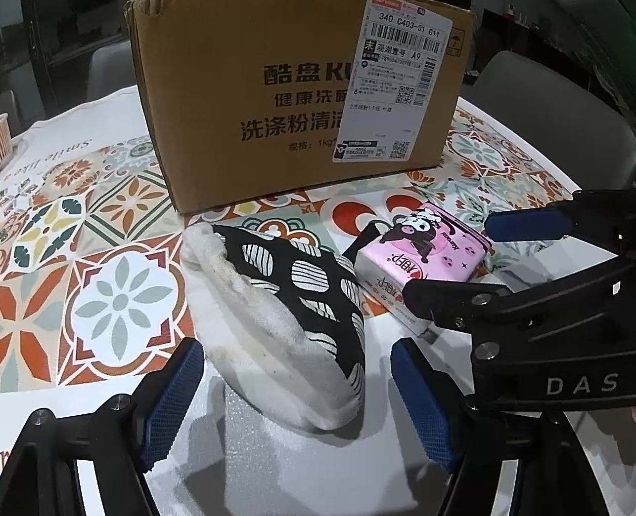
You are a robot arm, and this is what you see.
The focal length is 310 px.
When you look at this photo, can you tell me which of the two, pixel (192,439) or the pack near (420,262), is positioned farther away from the camera that took it?
The pack near (420,262)

What's the distance to pixel (90,103) from the camera position? [millimeters] Spell it out.
Four hundred fourteen millimetres

how much behind the black-and-white patterned soft pouch near (296,317) is the cardboard box near (301,90)
[millimeters] Spell it out.
Sixty-four millimetres

Report the depth value at pixel (281,431). [millimeters] Spell it out.
One hundred fifteen millimetres

